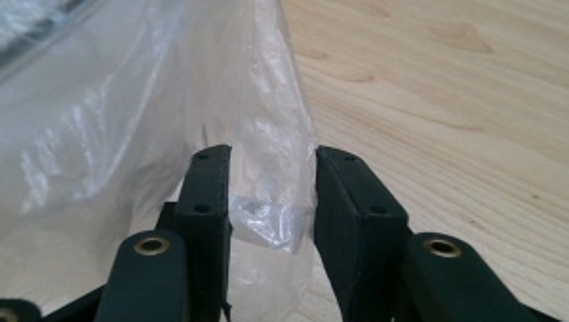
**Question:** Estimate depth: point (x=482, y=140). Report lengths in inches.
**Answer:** 9.1 inches from the camera.

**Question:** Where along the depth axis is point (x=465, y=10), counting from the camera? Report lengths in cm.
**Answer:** Somewhere near 29.0 centimetres.

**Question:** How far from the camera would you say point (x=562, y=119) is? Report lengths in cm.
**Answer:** Approximately 23.9 centimetres.

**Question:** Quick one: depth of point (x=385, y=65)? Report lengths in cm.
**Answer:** Somewhere near 26.1 centimetres.

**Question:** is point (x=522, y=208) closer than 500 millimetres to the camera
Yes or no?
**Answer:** Yes.

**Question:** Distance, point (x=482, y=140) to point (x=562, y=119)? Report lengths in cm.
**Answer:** 4.7 centimetres

